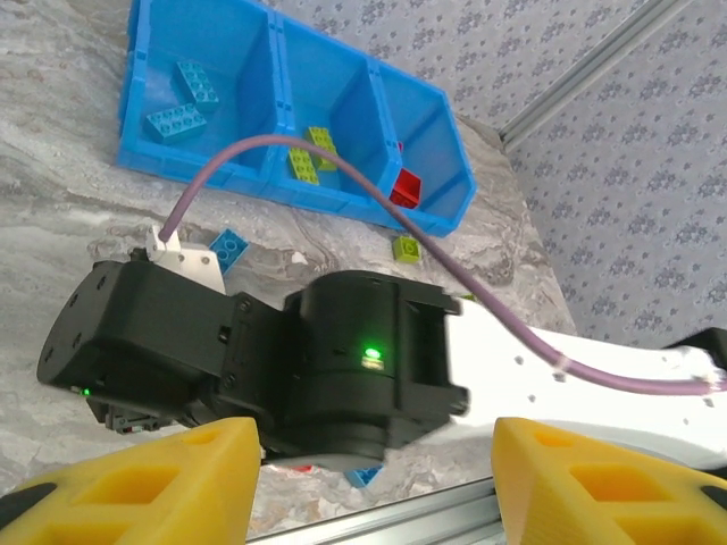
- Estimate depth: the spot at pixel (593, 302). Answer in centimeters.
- 91.3cm
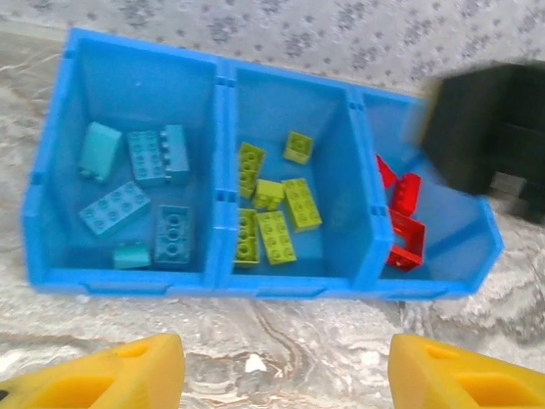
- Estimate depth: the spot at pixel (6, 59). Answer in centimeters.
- 46.5cm
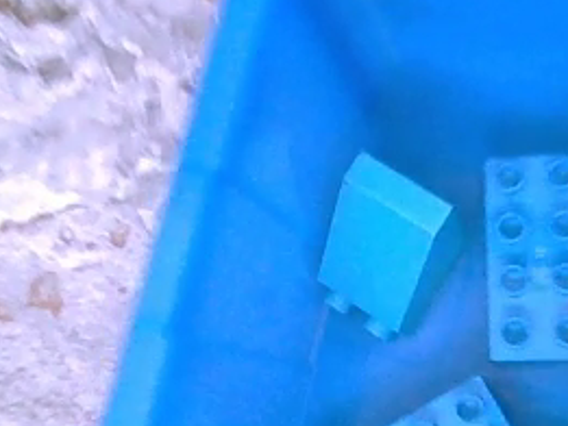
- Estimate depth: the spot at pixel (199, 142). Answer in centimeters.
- 19.2cm
